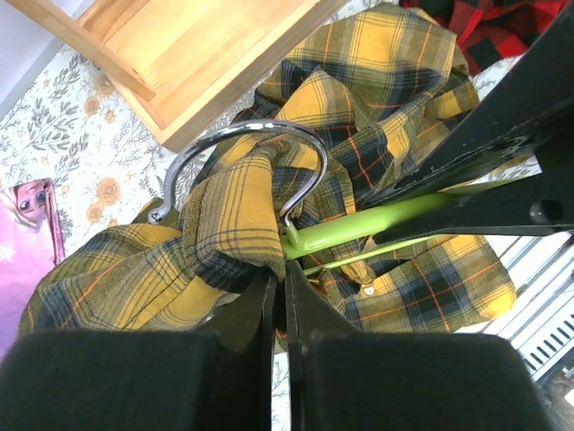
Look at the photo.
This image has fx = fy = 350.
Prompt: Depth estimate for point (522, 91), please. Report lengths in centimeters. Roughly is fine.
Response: Estimated at 10 cm.

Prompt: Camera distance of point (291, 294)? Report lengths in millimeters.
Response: Estimated at 101 mm.

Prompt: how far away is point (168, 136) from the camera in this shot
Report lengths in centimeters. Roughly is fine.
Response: Its depth is about 47 cm.

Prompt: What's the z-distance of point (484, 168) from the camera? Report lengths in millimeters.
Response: Depth: 143 mm.

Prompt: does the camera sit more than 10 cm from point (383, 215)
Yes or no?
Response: yes

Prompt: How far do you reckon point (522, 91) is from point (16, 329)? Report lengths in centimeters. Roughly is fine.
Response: It comes to 68 cm.

